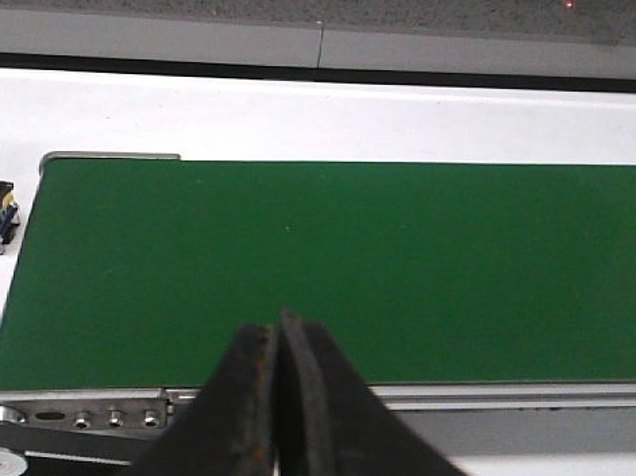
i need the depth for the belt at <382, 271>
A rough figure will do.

It's 35 centimetres away.

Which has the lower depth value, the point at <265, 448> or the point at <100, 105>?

The point at <265, 448>, I think.

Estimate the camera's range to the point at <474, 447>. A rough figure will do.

Close to 36 centimetres.

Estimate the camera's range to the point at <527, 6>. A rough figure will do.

The point at <527, 6> sits about 53 centimetres away.

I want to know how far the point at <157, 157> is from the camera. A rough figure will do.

Its depth is about 39 centimetres.

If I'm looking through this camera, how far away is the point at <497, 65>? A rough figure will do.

Around 59 centimetres.

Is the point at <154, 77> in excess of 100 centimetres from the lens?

No.

